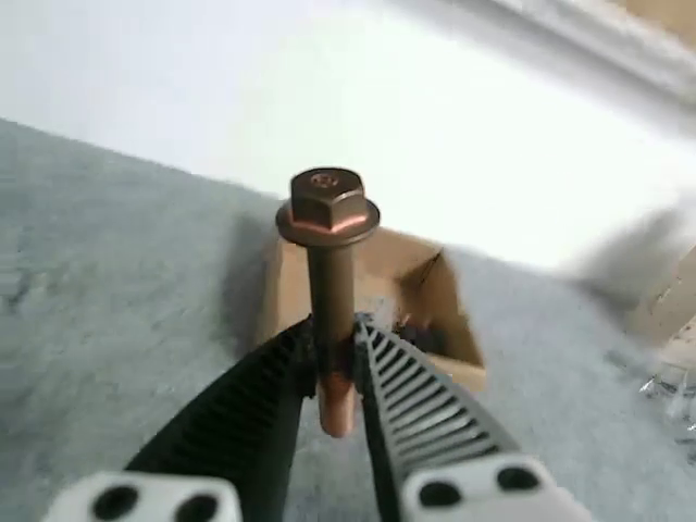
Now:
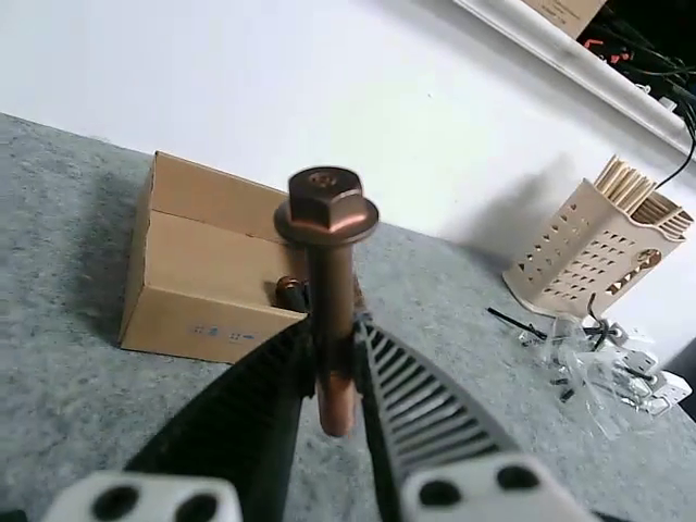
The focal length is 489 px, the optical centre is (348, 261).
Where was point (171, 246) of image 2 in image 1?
[295, 282]
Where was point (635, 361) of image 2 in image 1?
out of view
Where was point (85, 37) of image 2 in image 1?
[232, 100]
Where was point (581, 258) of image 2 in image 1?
out of view
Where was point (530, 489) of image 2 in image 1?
on the gripper
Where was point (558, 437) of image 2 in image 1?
[682, 500]
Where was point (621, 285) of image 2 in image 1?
out of view
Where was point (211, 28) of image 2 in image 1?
[337, 87]
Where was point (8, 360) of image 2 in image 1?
[166, 379]
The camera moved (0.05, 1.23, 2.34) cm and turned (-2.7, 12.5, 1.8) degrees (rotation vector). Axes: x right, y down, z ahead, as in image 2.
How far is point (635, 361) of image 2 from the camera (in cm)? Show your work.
Same point in image 1: out of view, so can't triangulate
Depth ≈ 68.2 cm
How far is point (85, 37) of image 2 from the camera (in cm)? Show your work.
Same point in image 1: (232, 100)
Lens distortion: small
Without the rotation = (232, 100) rotated by (2.7, -12.5, -1.8) degrees = (102, 65)
Shift in y = 65 - 37 = 28 px
Pixels from centre = 65 - 261 = -196 px
Depth = (focal length · move down - pixels from centre · move ahead) / shift = (489 · 1.23 - (-196) · 2.34) / 28 = (601.47 - (-458.64)) / 28 = 1060.11 / 28 = 37.9 cm
